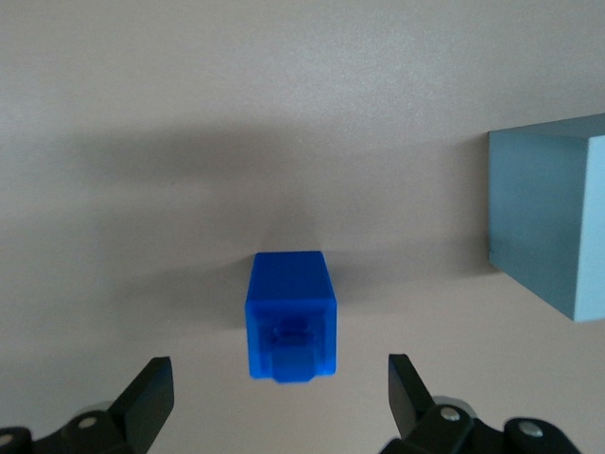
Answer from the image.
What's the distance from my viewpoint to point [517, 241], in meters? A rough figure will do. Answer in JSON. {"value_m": 0.21}
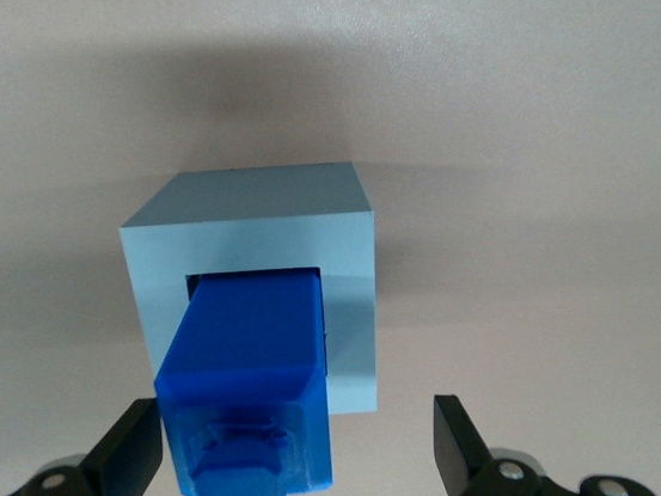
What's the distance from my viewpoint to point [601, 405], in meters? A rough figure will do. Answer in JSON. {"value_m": 0.31}
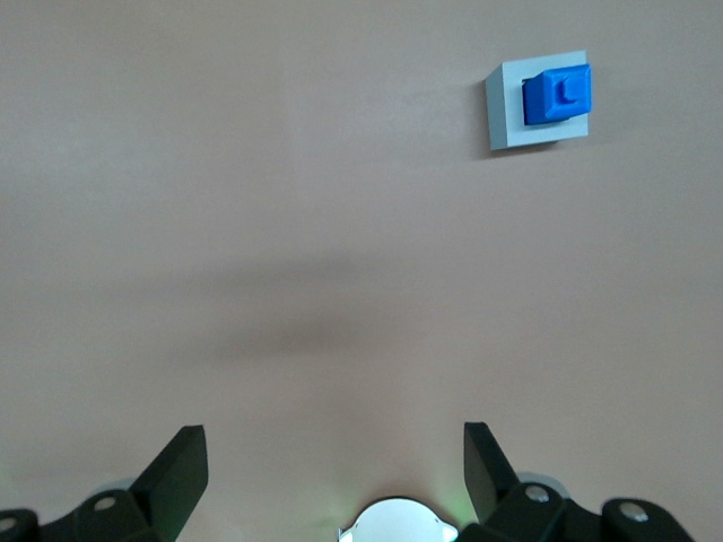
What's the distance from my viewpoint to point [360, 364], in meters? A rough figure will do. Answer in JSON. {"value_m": 0.63}
